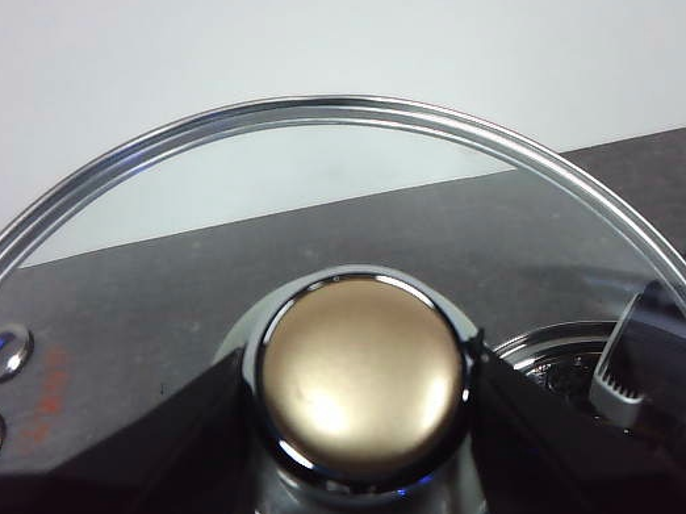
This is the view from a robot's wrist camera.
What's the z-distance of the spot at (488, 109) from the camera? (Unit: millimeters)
793 millimetres
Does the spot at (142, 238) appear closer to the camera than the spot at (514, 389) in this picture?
nope
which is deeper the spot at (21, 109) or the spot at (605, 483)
the spot at (21, 109)
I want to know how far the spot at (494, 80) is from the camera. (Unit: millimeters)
774 millimetres
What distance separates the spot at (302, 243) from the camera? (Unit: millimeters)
791 millimetres
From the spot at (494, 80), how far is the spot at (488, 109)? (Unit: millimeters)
39 millimetres
